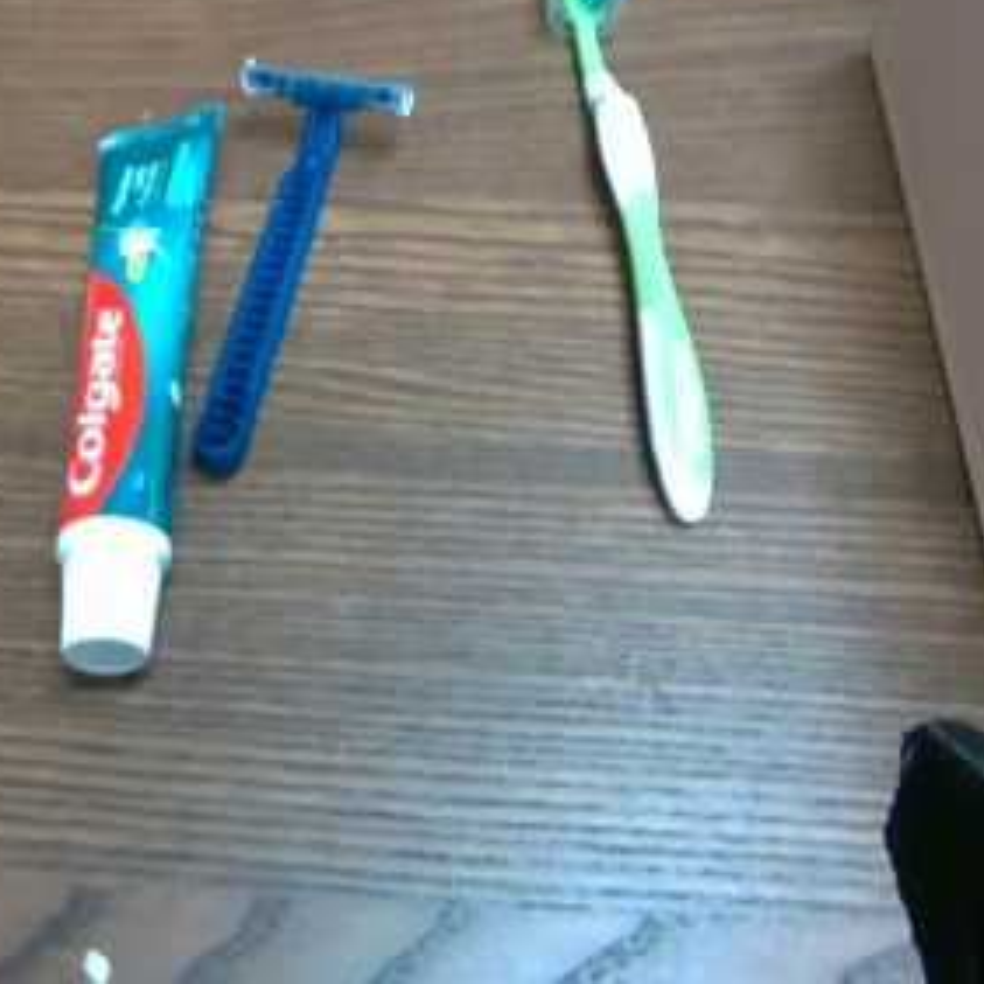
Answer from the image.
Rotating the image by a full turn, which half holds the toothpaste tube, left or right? left
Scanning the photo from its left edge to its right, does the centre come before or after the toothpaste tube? after
